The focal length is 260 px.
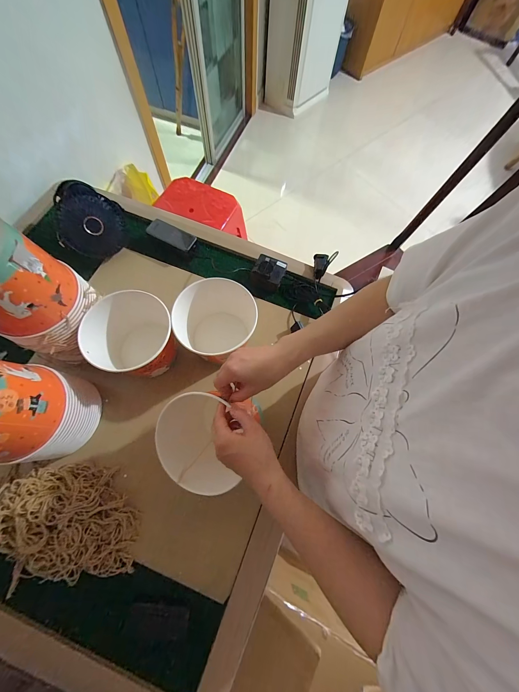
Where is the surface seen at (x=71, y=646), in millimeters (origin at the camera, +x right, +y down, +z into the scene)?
(-311, 498, 424)

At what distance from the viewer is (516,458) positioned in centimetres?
14.8

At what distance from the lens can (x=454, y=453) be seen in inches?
7.06

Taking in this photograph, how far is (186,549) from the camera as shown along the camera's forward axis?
47.9cm

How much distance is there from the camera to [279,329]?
637mm

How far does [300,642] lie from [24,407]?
2.673ft

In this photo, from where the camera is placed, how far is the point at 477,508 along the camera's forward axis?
155 mm

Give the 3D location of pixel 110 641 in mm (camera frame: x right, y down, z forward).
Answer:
(-252, 500, 433)

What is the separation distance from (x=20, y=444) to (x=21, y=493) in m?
0.157

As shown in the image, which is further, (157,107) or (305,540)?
(157,107)

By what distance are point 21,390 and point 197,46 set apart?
231.3 centimetres

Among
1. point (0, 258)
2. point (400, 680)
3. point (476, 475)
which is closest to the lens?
point (476, 475)

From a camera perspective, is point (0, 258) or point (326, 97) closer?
point (0, 258)

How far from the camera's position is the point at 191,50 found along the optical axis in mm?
1618

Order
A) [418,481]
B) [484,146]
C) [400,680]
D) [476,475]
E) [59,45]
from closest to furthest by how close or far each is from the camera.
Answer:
[476,475]
[418,481]
[400,680]
[484,146]
[59,45]

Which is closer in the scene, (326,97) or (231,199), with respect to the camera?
(231,199)

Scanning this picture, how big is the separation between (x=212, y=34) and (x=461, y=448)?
2496 mm

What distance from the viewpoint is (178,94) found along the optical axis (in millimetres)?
1865

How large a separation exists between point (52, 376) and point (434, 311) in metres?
0.576

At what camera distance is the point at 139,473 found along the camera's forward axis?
0.522 m

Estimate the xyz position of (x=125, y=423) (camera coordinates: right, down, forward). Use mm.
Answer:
(-290, 169, 554)

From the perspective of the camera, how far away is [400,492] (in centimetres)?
19.7

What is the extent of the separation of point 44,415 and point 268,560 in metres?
0.468
